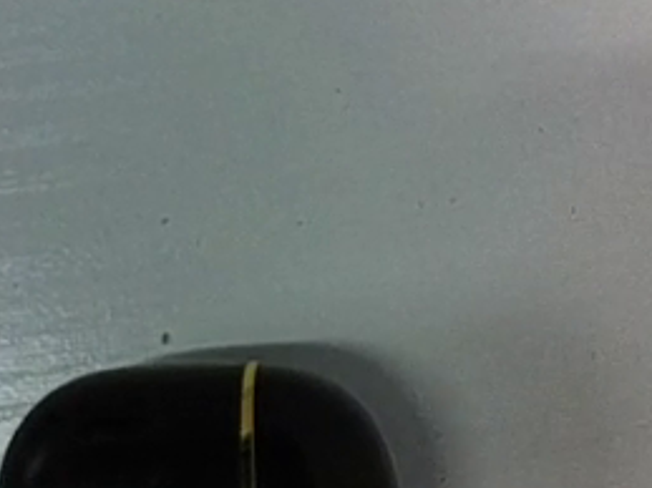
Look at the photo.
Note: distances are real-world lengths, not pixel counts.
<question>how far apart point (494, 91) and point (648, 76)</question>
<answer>They're about 2.3 centimetres apart.</answer>
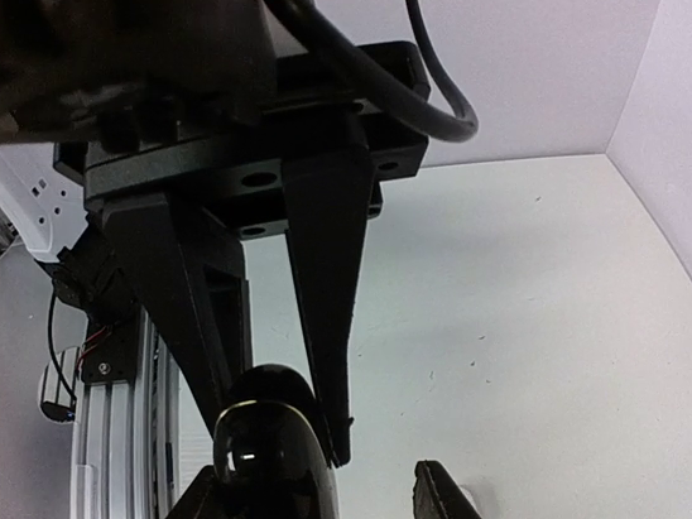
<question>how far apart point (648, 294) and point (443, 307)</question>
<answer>They're about 29.8 centimetres apart.</answer>
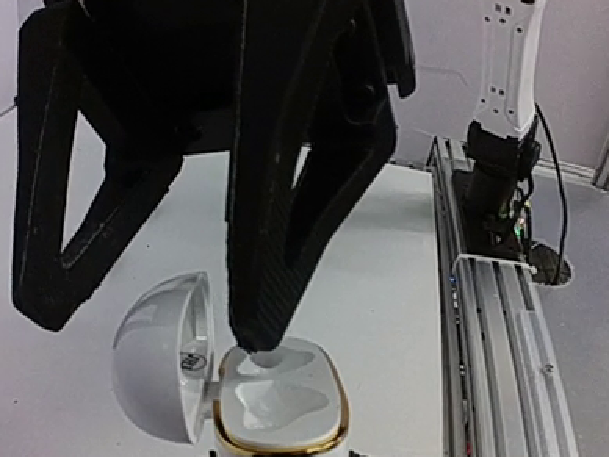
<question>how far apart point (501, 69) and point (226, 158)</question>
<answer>They're about 40.2 centimetres apart.</answer>
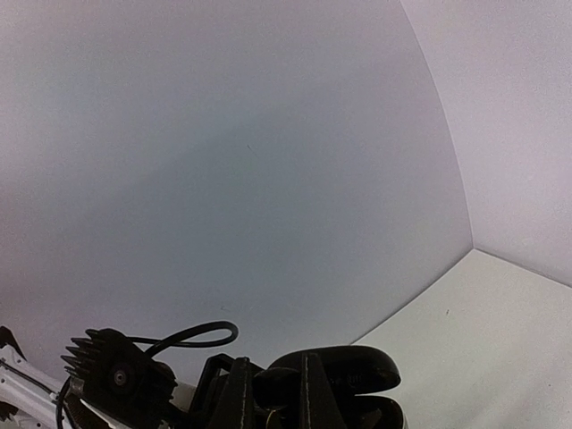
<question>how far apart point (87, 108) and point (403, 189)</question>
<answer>They're about 56.2 centimetres apart.</answer>
